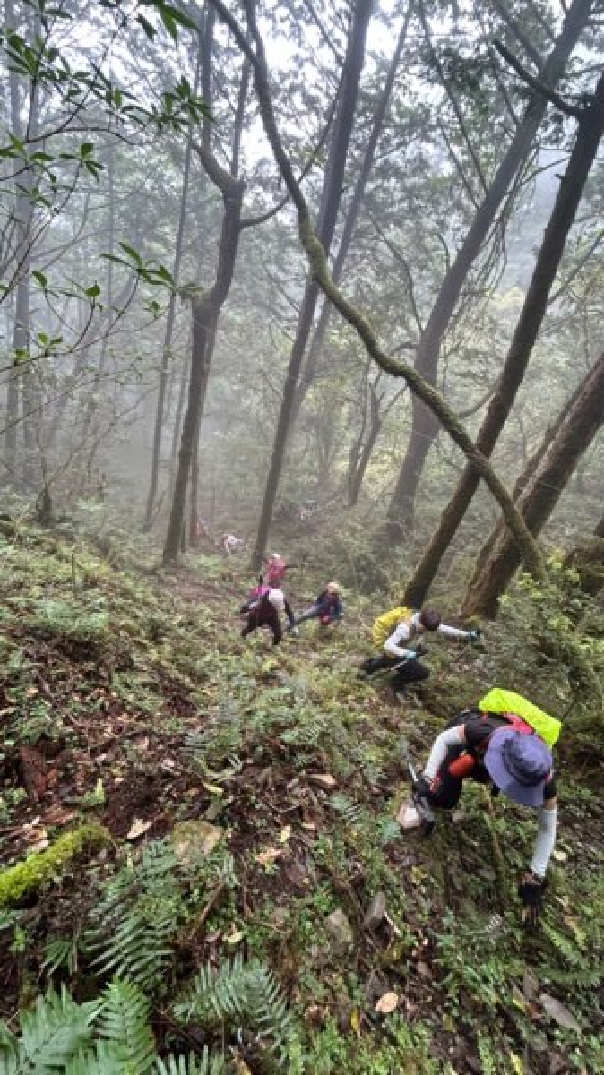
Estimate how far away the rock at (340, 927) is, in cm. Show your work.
Opposite edges: (332, 911), (347, 950)
Actual size ~ 24.5 cm
Apparent size = sqrt((347 - 332)**2 + (950 - 911)**2) = 42 px
Focal length ~ 480 px
Distance = focal length * actual size / apparent size = 480 * 24.5 / 42 = 280.0 cm
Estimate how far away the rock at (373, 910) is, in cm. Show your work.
Opposite edges: (384, 893), (368, 929)
Actual size ~ 24.9 cm
Apparent size = sqrt((384 - 368)**2 + (929 - 893)**2) = 39 px
Distance = focal length * actual size / apparent size = 480 * 24.9 / 39 = 306.5 cm
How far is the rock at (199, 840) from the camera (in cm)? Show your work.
Opposite edges: (169, 837), (222, 837)
Actual size ~ 32.8 cm
Apparent size = 222 - 169 = 53 px
Distance = focal length * actual size / apparent size = 480 * 32.8 / 53 = 297.1 cm
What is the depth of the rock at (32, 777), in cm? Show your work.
Opposite edges: (24, 745), (38, 801)
Actual size ~ 38.8 cm
Apparent size = sqrt((38 - 24)**2 + (801 - 745)**2) = 58 px
Distance = focal length * actual size / apparent size = 480 * 38.8 / 58 = 321.1 cm
